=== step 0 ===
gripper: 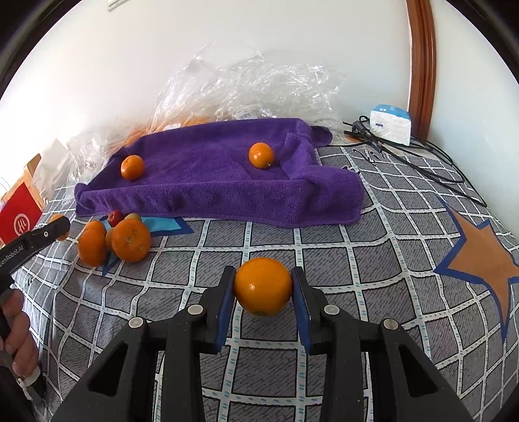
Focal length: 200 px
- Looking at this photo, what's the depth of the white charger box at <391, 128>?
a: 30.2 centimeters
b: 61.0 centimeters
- a
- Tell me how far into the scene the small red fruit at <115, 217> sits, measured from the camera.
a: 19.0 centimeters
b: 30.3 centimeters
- a
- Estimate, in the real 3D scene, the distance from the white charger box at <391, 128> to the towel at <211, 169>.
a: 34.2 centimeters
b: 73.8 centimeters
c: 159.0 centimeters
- a
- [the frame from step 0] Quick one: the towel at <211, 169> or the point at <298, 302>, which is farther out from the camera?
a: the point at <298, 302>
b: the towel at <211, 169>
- b
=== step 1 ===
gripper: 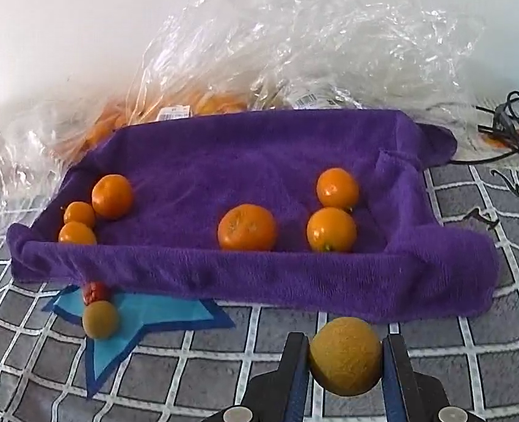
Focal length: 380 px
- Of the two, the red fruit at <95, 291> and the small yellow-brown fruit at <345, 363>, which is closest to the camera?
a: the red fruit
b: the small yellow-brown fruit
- b
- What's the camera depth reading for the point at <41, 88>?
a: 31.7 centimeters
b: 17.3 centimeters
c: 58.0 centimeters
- c
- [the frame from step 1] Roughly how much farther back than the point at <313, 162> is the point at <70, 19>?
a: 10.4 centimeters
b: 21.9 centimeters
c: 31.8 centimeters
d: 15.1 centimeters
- d
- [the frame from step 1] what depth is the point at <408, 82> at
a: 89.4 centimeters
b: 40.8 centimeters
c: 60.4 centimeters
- b
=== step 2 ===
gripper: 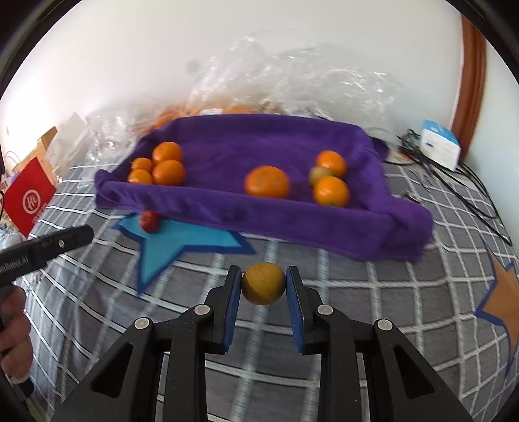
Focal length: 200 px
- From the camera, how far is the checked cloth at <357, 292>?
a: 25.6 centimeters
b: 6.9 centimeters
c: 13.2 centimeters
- c
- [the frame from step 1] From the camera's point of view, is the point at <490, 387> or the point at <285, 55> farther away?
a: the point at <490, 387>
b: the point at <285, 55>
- b
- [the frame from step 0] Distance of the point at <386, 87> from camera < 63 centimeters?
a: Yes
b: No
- a
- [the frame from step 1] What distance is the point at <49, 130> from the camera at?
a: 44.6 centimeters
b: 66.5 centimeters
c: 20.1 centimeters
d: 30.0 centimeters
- a
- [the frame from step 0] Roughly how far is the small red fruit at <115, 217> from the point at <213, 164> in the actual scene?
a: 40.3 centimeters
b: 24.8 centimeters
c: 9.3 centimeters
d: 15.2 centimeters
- d
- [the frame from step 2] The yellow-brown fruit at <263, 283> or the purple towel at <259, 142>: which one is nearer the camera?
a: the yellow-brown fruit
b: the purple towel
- a
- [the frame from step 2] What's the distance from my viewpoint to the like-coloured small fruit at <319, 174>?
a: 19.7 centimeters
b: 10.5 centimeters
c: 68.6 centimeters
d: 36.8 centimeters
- a
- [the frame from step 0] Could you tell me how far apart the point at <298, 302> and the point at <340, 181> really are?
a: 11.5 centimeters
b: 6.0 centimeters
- a
